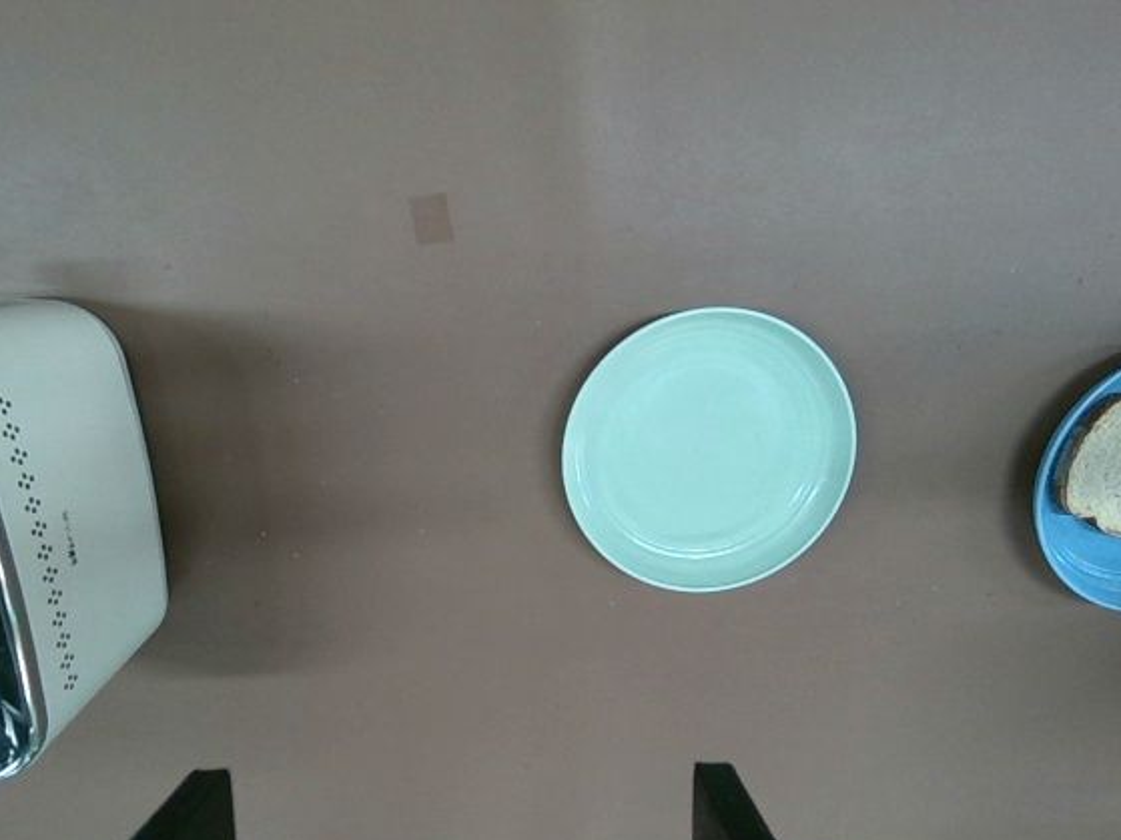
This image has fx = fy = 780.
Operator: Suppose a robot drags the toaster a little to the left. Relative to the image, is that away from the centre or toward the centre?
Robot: away from the centre
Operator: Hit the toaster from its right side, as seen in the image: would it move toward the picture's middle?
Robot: no
